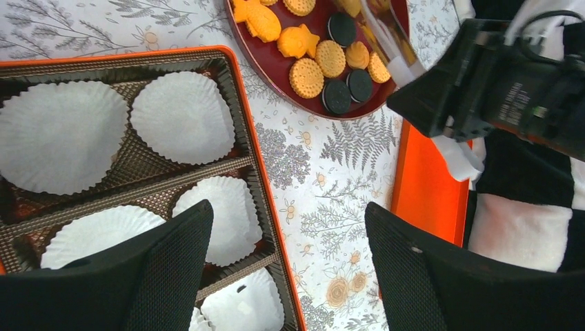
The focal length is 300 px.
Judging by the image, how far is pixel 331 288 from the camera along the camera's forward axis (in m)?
0.409

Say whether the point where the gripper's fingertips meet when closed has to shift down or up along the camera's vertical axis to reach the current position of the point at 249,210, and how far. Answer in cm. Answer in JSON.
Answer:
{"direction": "down", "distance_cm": 2.7}

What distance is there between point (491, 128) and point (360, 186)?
203 mm

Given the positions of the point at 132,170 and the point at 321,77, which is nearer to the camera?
the point at 132,170

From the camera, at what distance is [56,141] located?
9.24 inches

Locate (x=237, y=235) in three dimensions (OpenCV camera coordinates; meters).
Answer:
(-0.061, 0.072, 0.322)

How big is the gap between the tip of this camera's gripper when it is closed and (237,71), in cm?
16.7

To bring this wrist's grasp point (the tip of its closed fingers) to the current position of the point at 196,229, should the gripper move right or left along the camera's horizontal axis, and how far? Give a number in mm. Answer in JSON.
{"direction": "left", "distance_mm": 38}

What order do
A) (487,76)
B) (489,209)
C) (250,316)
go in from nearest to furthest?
(487,76)
(250,316)
(489,209)

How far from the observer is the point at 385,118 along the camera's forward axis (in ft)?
1.534

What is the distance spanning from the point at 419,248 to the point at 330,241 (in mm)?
329

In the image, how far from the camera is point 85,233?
244mm

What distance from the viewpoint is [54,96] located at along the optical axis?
0.226 metres

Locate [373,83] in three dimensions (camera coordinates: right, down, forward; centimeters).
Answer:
(12.0, -12.9, 44.5)

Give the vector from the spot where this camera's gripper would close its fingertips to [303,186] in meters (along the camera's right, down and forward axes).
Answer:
(0.014, 0.004, 0.233)

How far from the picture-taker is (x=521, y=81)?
216 millimetres

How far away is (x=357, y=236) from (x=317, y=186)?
10.6 cm

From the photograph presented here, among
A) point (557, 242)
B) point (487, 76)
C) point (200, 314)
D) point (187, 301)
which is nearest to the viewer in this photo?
point (187, 301)

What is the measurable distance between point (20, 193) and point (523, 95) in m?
0.384

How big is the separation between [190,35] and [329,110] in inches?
7.34

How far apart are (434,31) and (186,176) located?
52.2cm

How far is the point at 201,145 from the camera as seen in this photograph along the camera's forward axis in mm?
294

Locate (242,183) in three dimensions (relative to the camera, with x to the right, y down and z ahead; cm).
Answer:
(-5.5, 1.6, 31.5)

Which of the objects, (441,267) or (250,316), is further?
(250,316)

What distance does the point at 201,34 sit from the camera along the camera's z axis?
31.1 centimetres

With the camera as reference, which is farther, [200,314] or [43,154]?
[200,314]

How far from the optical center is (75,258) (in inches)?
9.64
